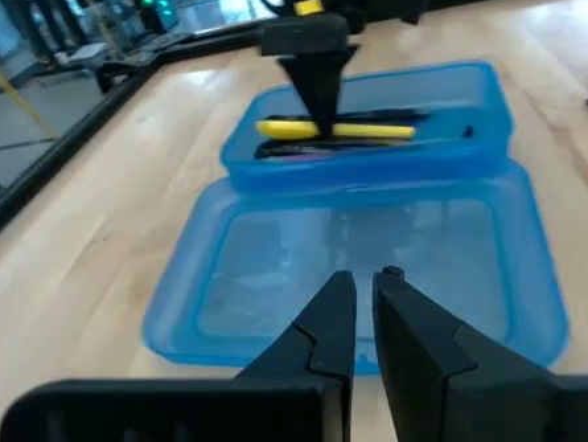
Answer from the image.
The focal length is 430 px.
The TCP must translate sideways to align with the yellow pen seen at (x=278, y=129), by 4cm left.
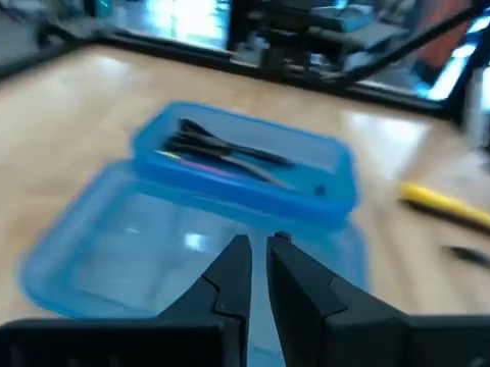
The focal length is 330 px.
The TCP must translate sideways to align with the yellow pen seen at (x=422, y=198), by 22cm right.
